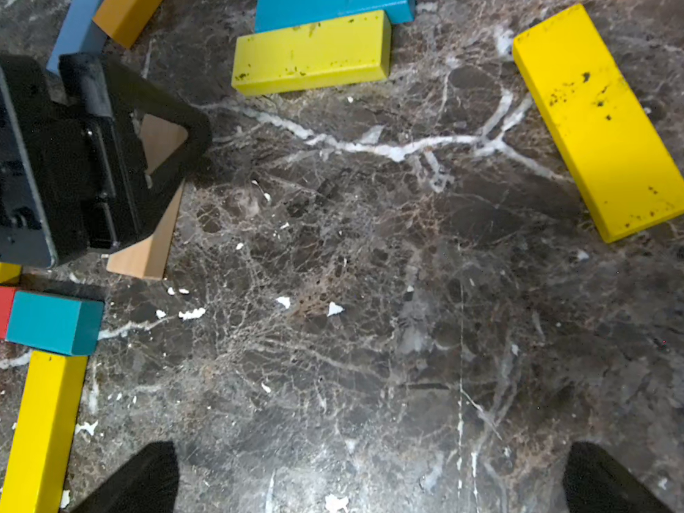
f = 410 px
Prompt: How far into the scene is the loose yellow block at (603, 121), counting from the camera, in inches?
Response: 6.4 inches

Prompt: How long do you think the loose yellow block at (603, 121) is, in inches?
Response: 3.6 inches

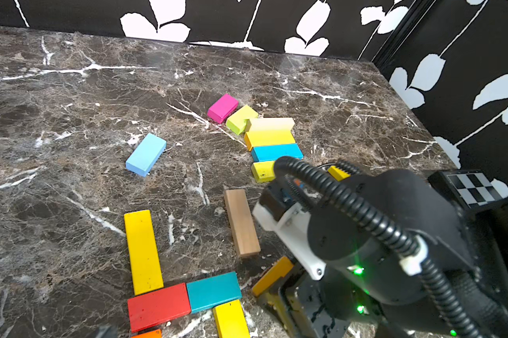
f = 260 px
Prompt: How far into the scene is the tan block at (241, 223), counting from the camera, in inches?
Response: 14.1 inches

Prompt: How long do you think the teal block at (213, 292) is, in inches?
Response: 2.3 inches

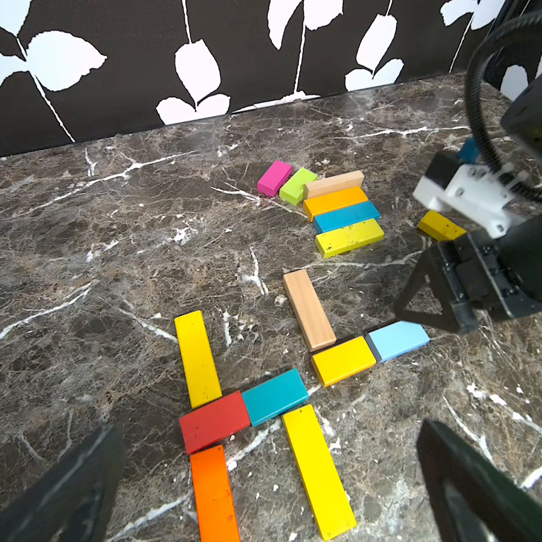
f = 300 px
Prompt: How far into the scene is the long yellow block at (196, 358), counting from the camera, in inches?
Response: 12.2 inches

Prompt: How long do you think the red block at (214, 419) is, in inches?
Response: 2.3 inches

